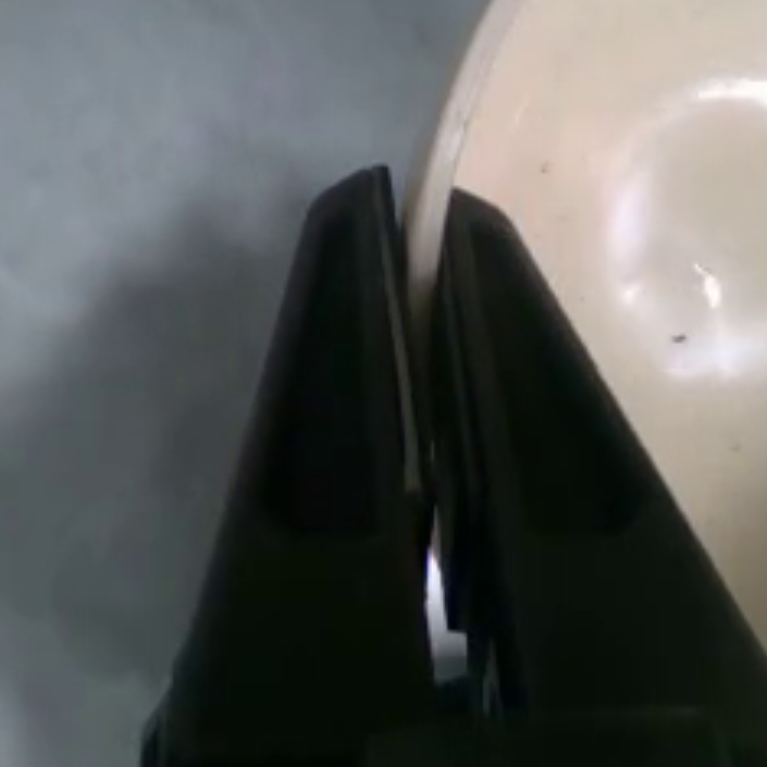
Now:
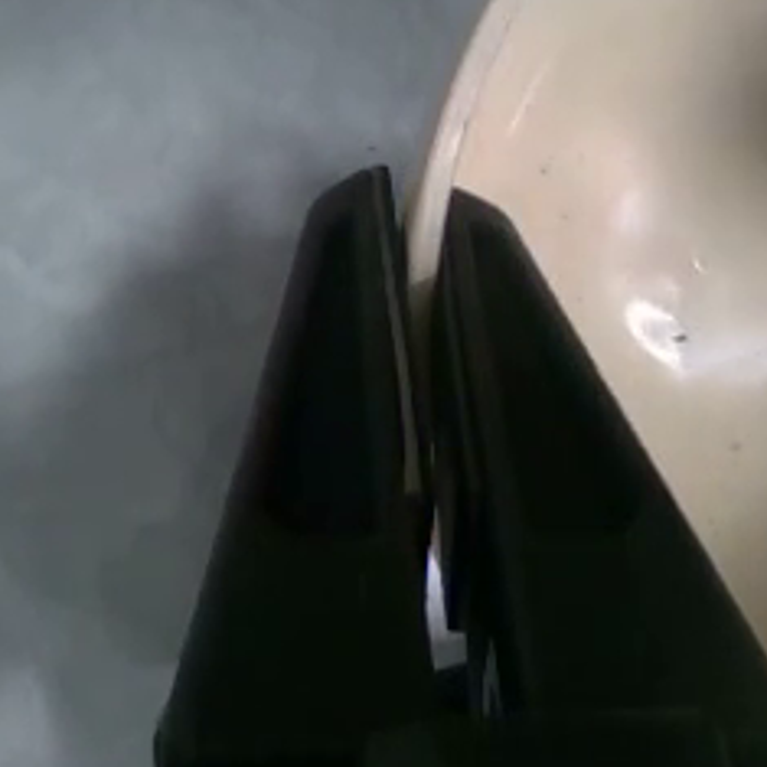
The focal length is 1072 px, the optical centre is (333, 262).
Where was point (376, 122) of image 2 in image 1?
[367, 141]
